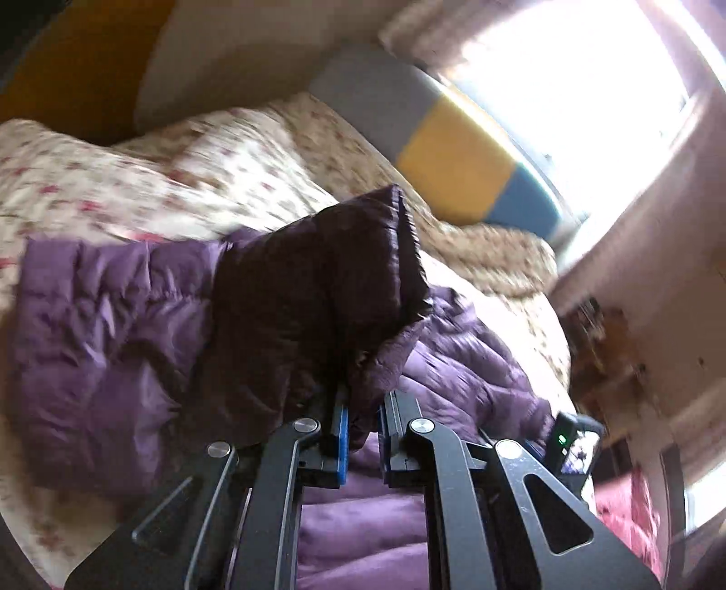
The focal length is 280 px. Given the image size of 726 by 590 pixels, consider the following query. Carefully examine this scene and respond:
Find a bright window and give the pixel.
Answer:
(581,82)

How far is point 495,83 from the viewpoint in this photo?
0.855m

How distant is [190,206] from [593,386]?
2032 mm

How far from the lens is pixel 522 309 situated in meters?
0.979

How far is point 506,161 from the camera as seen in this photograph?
825mm

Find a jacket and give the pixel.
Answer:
(104,327)

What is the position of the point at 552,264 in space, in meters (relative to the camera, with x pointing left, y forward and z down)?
(-0.823, 1.011, -0.174)

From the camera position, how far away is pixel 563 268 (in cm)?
115.2

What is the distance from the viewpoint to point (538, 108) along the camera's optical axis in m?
0.884

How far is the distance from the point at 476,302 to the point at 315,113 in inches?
27.76

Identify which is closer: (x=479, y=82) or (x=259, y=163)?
(x=259, y=163)

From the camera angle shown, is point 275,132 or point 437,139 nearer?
point 275,132

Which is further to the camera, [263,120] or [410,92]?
[410,92]

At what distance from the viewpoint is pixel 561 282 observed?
123.3 centimetres

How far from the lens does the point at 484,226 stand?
92.2cm

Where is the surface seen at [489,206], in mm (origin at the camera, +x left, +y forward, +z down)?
(-461, 908, -356)

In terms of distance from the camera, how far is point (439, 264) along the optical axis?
27.50 inches

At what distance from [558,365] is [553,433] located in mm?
779

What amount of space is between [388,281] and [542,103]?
146.5 cm
